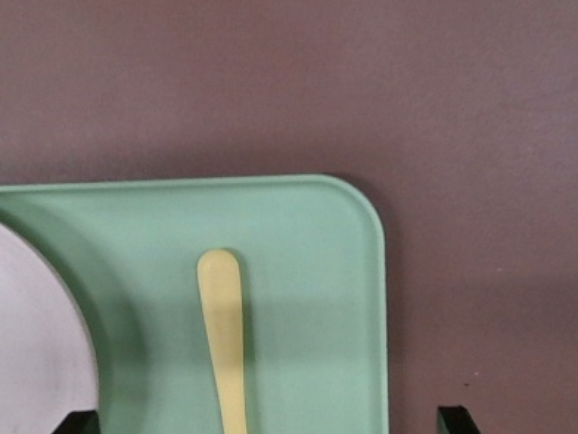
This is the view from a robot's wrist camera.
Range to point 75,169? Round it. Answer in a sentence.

The range from the camera to point 75,169 is 0.31 m.

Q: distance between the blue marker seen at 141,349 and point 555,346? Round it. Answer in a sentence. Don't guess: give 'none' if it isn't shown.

none

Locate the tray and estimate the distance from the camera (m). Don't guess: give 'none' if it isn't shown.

319,297, 0.29 m

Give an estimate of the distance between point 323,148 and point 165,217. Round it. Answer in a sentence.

A straight line from point 323,148 to point 165,217 would be 0.09 m long.

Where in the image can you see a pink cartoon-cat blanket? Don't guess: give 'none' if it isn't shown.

none

